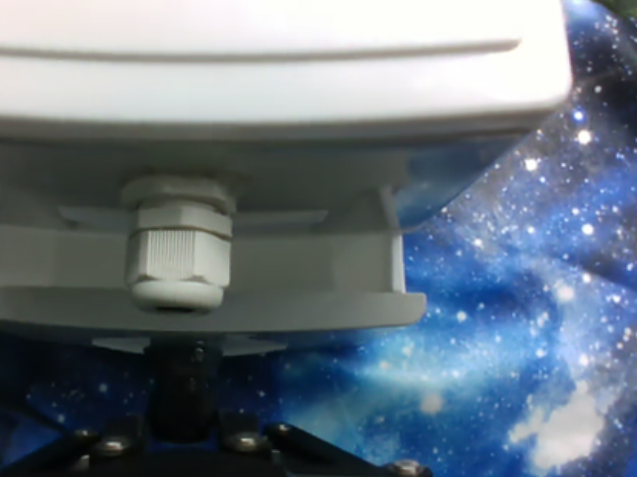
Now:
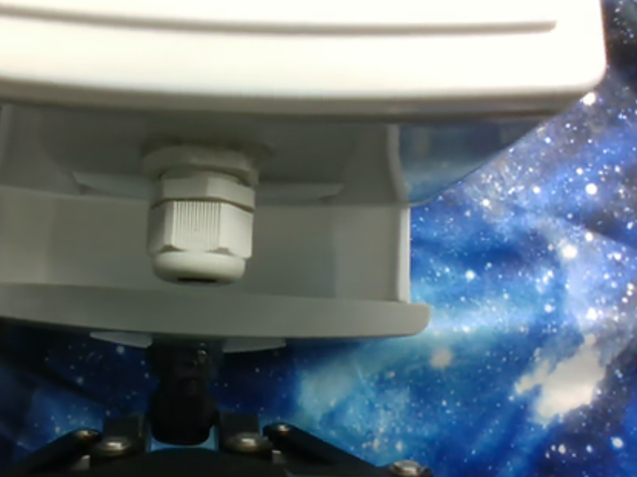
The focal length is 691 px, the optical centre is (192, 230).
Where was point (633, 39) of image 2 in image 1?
[631, 76]
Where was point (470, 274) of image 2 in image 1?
[461, 315]
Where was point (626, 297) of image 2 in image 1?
[622, 343]
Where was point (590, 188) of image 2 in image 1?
[586, 228]
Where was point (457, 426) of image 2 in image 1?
[449, 475]
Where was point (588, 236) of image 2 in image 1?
[586, 277]
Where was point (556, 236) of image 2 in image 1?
[551, 277]
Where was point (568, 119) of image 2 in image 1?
[564, 158]
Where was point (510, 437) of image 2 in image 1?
out of view
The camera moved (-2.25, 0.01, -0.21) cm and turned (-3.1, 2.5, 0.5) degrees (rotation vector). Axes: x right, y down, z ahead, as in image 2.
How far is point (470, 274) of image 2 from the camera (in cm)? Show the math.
Same point in image 1: (461, 315)
Lens distortion: small
Corrected for the turn = (461, 315) rotated by (3.1, -2.5, -0.5) degrees = (426, 274)
Disparity in x = 426 − 470 = -44 px
Pixels from centre = 426 − 192 = 234 px
Depth = (focal length × move right − pixels from centre × move ahead) ÷ disparity = (691 × (-2.25) − 234 × (-0.21)) ÷ (-44) = (-1554.75 − (-49.14)) ÷ (-44) = -1505.61 ÷ (-44) = 34.2 cm
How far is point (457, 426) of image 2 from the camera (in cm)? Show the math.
Same point in image 1: (449, 475)
Lens distortion: small
Corrected for the turn = (449, 475) rotated by (3.1, -2.5, -0.5) degrees = (413, 428)
Disparity in x = 413 − 457 = -44 px
Pixels from centre = 413 − 192 = 221 px
Depth = (focal length × move right − pixels from centre × move ahead) ÷ disparity = (691 × (-2.25) − 221 × (-0.21)) ÷ (-44) = (-1554.75 − (-46.41)) ÷ (-44) = -1508.34 ÷ (-44) = 34.3 cm
